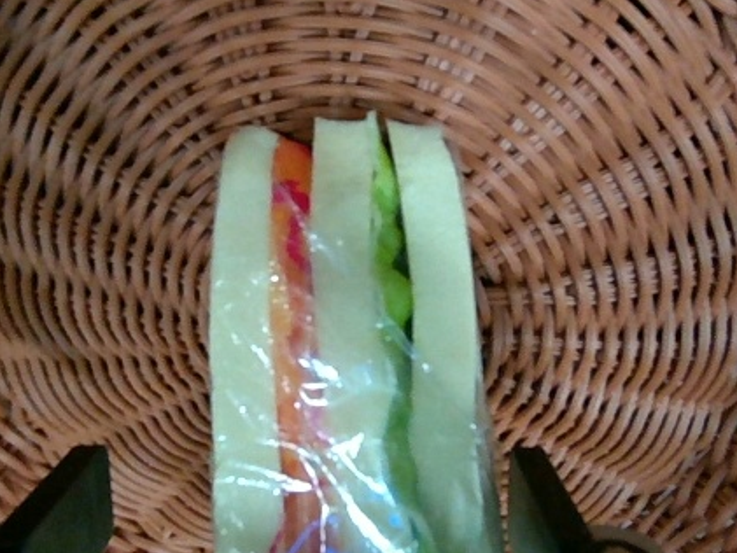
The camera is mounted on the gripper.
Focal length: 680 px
(1) What's the 3D distance point <512, 468> to the basket seen at <641, 74>? Round it. Reply in plain English.
Solution: Measured in 3D, the distance from point <512, 468> to the basket seen at <641, 74> is 0.09 meters.
(2) Please estimate how far point <347, 188> lies from point <293, 312>. Round it. Reply in plain English.
Solution: The estimated distance from point <293, 312> to point <347, 188> is 0.03 meters.
(3) In this photo, does the basket seen at <641, 74> lie less than 0.2 meters from the point the shot was taken from? Return a boolean.
Solution: True
(4) What distance separates point <512, 468> from the camera? Round it. Reply in plain English.
Solution: From the lens, point <512, 468> is about 0.14 meters away.
(5) What is the distance between the camera and point <293, 312>? Round it. Reply in plain English.
Solution: The distance between the camera and point <293, 312> comes out to 0.13 meters.
(6) Find the distance between point <559, 105> and the camera. Round it. Reply in plain English.
Solution: Seen from the camera, point <559, 105> lies at a depth of 0.15 meters.
(7) Find which of point <569, 427> and point <347, 188> lies farther from the camera. Reply in plain English.
Solution: For point <569, 427> versus point <347, 188>, the deeper object is point <569, 427>.
